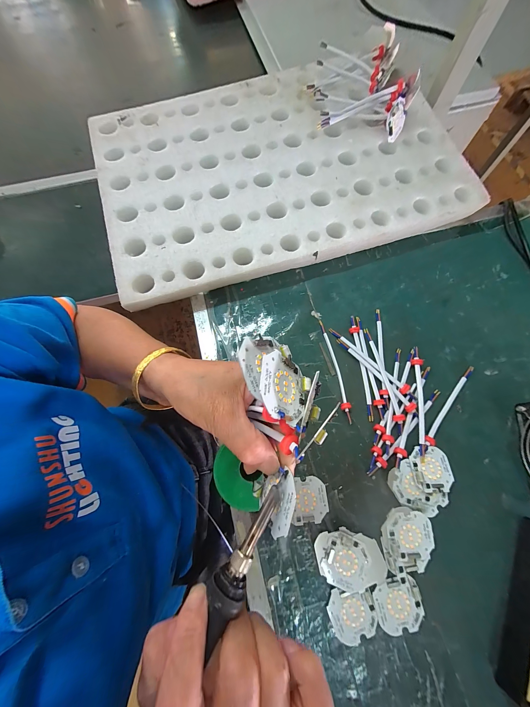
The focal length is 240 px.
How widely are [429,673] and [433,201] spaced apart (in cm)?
55.5

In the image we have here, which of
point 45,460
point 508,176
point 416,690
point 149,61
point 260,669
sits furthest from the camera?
point 508,176

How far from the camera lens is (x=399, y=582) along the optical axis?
251 millimetres

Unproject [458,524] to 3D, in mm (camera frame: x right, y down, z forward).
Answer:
(211, 187, 266)

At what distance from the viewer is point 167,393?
0.181m

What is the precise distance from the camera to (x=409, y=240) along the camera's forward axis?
1.296ft

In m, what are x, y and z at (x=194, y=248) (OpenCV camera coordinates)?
(-0.098, -0.146, 0.337)

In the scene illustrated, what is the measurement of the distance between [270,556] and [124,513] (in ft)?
0.513

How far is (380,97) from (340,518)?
1.948 ft

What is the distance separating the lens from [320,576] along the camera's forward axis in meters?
0.252

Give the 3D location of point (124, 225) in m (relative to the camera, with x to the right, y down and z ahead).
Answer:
(-0.202, -0.184, 0.349)

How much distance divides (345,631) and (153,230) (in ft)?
1.711

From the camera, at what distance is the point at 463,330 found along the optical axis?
34.3cm

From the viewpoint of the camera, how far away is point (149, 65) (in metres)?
0.623

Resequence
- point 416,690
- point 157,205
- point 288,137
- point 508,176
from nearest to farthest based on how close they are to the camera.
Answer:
point 416,690
point 157,205
point 288,137
point 508,176

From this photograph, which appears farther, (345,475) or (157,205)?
(157,205)

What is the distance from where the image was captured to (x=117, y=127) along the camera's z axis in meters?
0.400

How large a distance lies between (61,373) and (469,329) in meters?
0.498

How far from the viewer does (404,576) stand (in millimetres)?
253

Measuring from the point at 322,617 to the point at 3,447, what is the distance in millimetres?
319

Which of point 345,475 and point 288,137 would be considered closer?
point 345,475

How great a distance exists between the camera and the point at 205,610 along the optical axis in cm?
13.8

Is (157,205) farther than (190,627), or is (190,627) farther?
(157,205)
